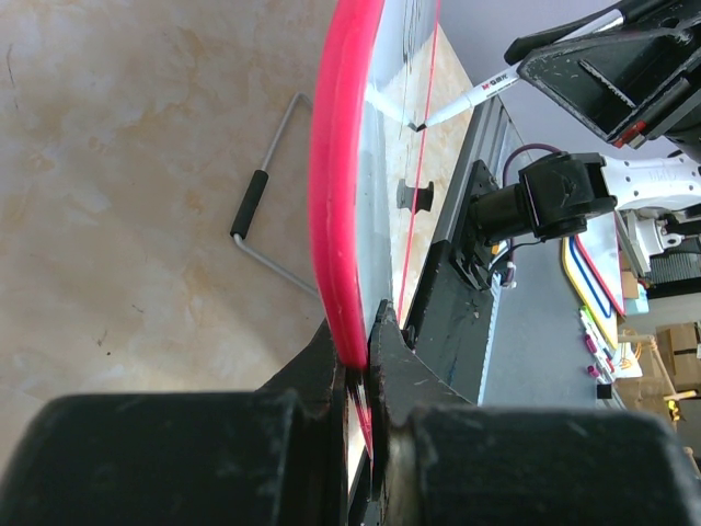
Input: I'm wondering how far the surface at (131,347) is from the surface at (667,290).
[a] 507 cm
[b] 233 cm
Output: a
Input: In this picture, how far from the camera is the surface at (127,346)?
[a] 21 cm
[b] 10 cm
[c] 44 cm
Output: a
Input: Say the depth of the surface at (89,350).
[a] 20 cm
[b] 35 cm
[c] 6 cm
[d] 11 cm
Output: a
